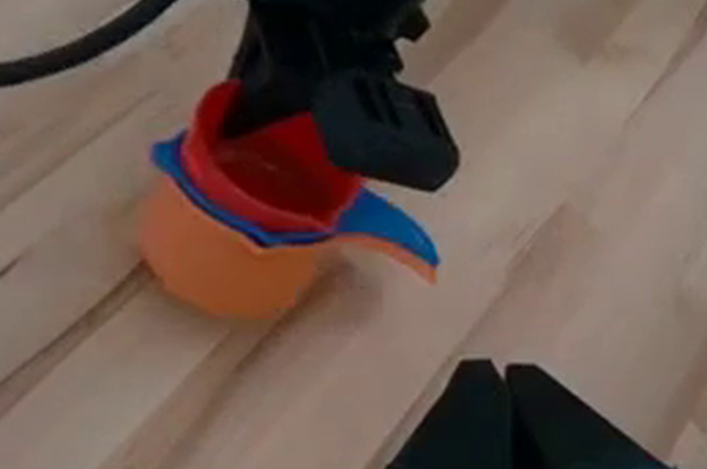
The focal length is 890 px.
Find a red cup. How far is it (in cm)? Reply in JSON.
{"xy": [266, 173], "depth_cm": 37.6}
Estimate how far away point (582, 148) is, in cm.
57.6
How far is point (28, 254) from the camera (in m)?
0.402
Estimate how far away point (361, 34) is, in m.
0.340
